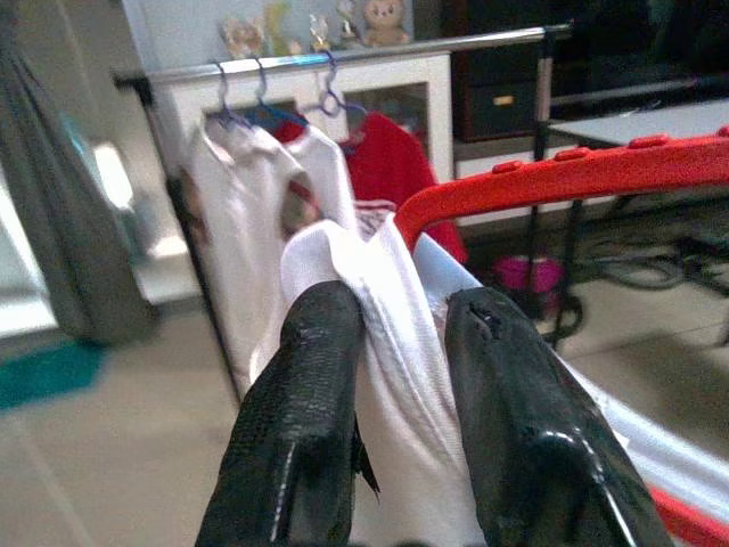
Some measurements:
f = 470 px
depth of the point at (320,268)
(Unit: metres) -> 0.096 metres
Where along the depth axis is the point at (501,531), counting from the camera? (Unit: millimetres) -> 65 millimetres
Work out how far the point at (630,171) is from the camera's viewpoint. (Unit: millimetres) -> 78 millimetres
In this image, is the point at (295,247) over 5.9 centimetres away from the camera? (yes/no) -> Yes
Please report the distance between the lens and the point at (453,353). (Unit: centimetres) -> 8.1 centimetres
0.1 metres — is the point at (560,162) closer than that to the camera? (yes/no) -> Yes
